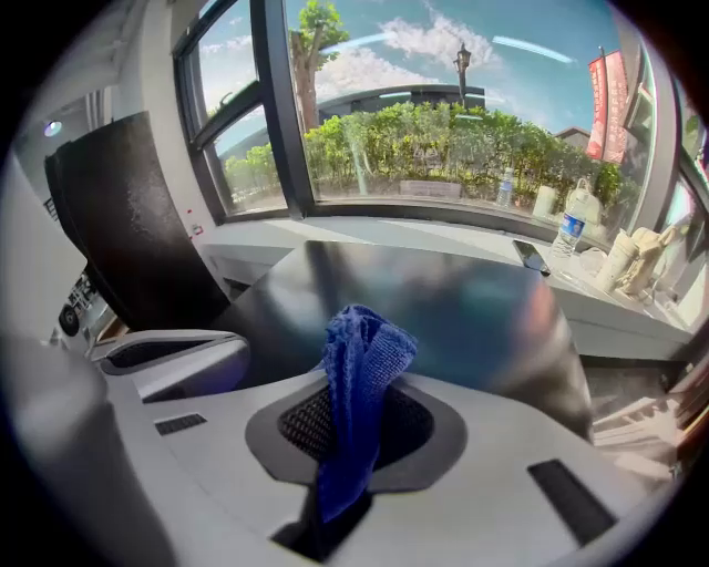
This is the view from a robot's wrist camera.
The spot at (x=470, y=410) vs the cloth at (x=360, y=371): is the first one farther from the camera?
nope

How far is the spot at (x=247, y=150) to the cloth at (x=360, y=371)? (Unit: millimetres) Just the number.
1198

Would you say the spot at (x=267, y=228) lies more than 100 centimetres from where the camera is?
nope

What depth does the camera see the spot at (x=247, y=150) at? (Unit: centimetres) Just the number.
69

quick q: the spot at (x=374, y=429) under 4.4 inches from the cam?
yep

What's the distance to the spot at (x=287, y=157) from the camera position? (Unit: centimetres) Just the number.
56

